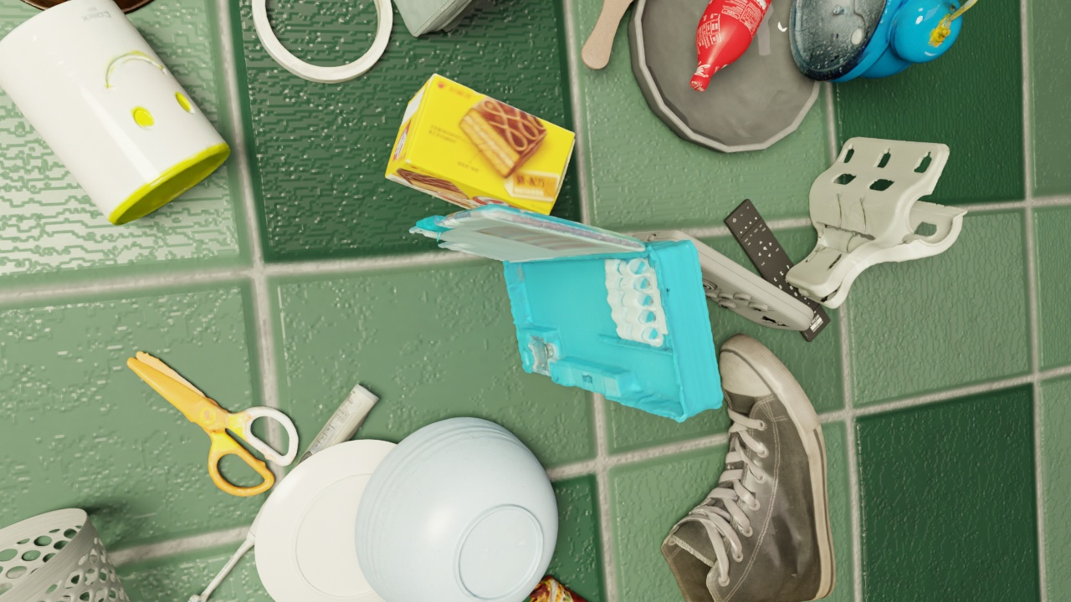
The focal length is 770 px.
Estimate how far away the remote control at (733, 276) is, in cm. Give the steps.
Edges: (636, 232), (802, 331)
True size across the view: about 15.5 cm
Size in pixels = sqrt((802 - 636)^2 + (331 - 232)^2) = 193 px
Depth = focal length * true size / size in pixels = 770 * 15.5 / 193 = 61.8 cm
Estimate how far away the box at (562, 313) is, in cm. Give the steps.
Edges: (410, 231), (702, 286)
True size across the view: about 18.6 cm
Size in pixels = sqrt((702 - 410)^2 + (286 - 231)^2) = 297 px
Depth = focal length * true size / size in pixels = 770 * 18.6 / 297 = 48.2 cm
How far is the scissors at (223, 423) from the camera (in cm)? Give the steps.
Edges: (127, 365), (298, 440)
True size across the view: about 12.5 cm
Size in pixels = sqrt((298 - 127)^2 + (440 - 365)^2) = 187 px
Depth = focal length * true size / size in pixels = 770 * 12.5 / 187 = 51.5 cm
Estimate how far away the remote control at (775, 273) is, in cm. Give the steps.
Edges: (735, 208), (819, 332)
True size across the view: about 13.1 cm
Size in pixels = sqrt((819 - 735)^2 + (332 - 208)^2) = 150 px
Depth = focal length * true size / size in pixels = 770 * 13.1 / 150 = 67.2 cm
